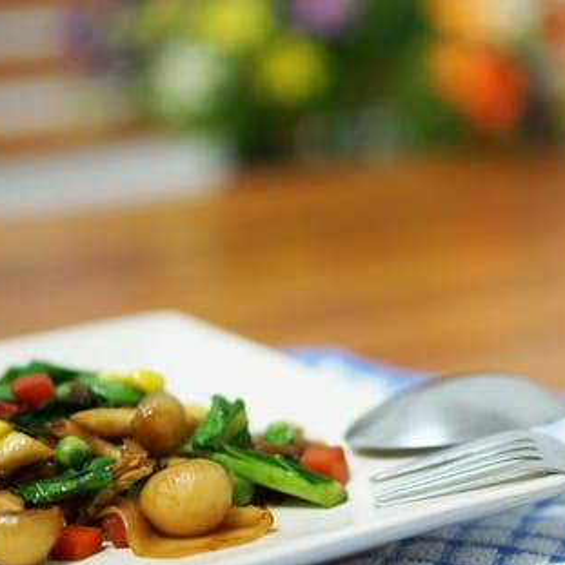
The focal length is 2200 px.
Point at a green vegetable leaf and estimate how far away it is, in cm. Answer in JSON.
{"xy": [280, 475], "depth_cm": 65.1}
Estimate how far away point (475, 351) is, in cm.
92.7
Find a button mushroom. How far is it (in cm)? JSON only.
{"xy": [188, 498], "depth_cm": 61.5}
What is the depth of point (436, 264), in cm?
114.3
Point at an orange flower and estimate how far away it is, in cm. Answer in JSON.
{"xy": [480, 84], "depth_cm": 147.3}
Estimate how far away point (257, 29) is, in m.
1.461
